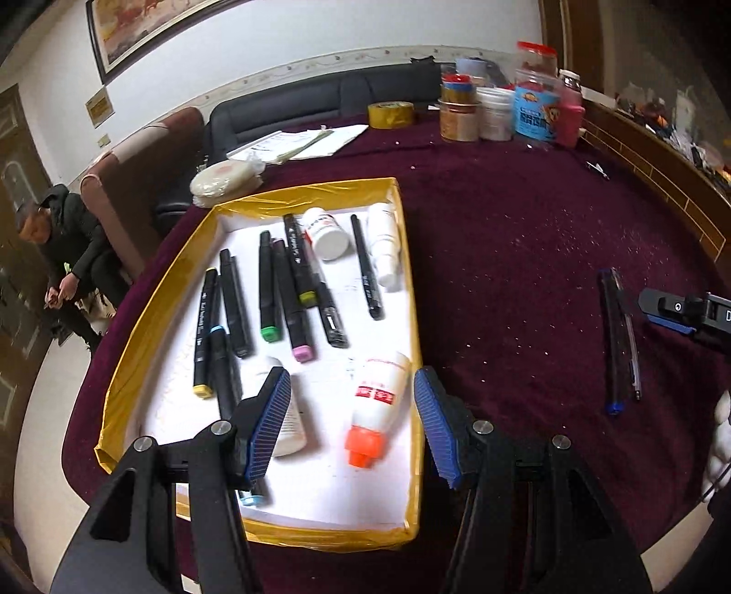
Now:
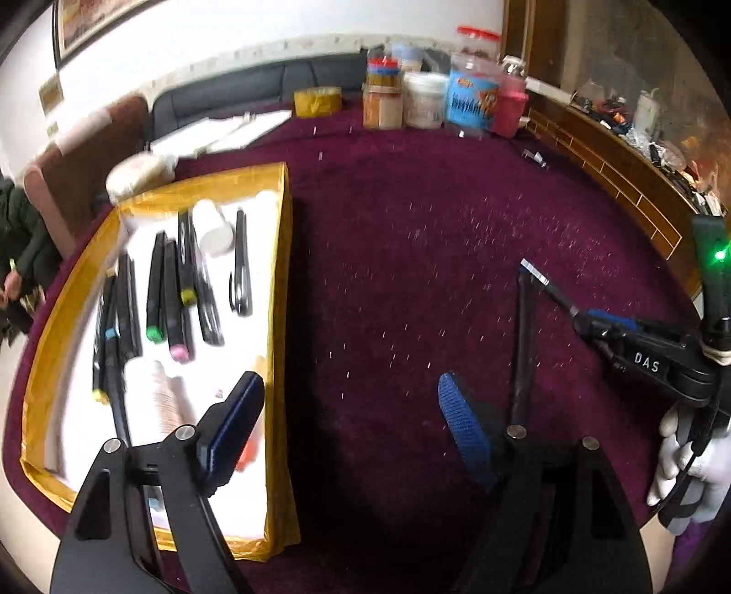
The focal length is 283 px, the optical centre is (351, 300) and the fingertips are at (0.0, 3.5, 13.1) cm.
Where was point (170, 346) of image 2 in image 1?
[292, 344]
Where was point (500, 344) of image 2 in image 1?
[595, 337]
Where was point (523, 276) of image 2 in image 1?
[605, 278]
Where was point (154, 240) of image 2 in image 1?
[259, 240]
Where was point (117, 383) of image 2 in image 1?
[226, 378]
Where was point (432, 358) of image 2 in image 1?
[548, 349]
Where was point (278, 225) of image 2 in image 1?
[403, 228]
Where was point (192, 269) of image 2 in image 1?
[308, 270]
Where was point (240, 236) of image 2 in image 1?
[360, 239]
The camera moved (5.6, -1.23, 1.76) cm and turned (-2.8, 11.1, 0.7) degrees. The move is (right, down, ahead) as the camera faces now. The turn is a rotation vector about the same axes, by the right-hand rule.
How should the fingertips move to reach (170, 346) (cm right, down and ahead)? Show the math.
Same point in image 1: (292, 344)
Lens distortion: too large to triangulate
Depth by eye ≈ 17.0 cm
Right of the camera ≈ -12.9 cm
Down from the camera ≈ 3.3 cm
Offset = (right, down, depth) − fingertips = (-12.9, 3.3, 17.0) − (0.0, 3.5, 13.1) = (-12.9, -0.2, 3.9) cm
Between the fingers? no
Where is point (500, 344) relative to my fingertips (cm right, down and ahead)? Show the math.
Same point in image 1: (595, 337)
Lens distortion: too large to triangulate
Depth by eye ≈ 18.5 cm
Right of the camera ≈ 10.9 cm
Down from the camera ≈ 3.2 cm
Offset = (right, down, depth) − fingertips = (10.9, 3.2, 18.5) − (0.0, 3.5, 13.1) = (10.9, -0.3, 5.4) cm
Between the fingers? no
